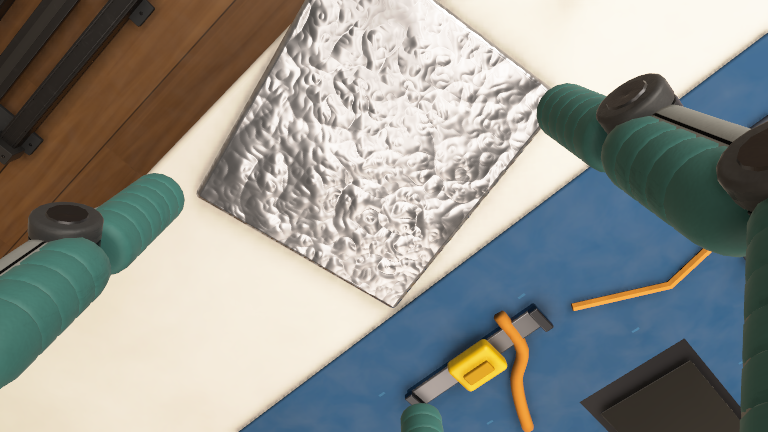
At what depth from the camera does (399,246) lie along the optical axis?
0.56m

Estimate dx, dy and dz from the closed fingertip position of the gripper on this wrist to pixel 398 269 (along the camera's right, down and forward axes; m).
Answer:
(0.018, 0.047, 0.401)

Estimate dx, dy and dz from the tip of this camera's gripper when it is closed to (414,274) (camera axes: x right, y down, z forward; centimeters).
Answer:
(3.6, 5.3, 40.4)

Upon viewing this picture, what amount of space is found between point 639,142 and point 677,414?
708 millimetres

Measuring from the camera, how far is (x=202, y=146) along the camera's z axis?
523 millimetres

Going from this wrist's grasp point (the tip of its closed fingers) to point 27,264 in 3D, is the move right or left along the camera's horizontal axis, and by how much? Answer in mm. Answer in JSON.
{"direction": "left", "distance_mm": 70}

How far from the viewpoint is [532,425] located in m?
0.66

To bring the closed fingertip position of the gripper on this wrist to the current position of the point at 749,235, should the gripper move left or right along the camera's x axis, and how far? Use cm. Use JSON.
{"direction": "right", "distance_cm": 4.9}

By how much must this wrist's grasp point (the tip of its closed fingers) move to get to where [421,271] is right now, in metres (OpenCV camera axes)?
(0.044, 0.050, 0.402)

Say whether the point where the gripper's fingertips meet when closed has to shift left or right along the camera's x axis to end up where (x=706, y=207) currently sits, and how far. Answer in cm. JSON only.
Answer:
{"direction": "right", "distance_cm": 4.8}

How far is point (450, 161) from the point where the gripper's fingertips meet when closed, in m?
0.36

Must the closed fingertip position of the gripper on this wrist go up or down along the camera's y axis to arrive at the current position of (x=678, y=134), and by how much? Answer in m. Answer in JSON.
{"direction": "up", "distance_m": 0.027}

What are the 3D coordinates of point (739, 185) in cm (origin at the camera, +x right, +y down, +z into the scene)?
(4.8, -0.4, 6.7)

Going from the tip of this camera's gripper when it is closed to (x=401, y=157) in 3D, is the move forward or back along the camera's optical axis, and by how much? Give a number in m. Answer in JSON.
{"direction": "forward", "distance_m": 0.348}

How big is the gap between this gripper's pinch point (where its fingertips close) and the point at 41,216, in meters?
0.09

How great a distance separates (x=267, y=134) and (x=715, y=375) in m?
0.62

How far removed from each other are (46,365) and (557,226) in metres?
0.65

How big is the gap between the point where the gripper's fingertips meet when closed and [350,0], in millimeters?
357

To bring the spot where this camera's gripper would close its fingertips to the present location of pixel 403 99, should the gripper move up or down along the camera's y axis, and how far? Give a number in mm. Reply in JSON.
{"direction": "up", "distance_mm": 127}

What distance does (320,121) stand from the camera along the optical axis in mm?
499
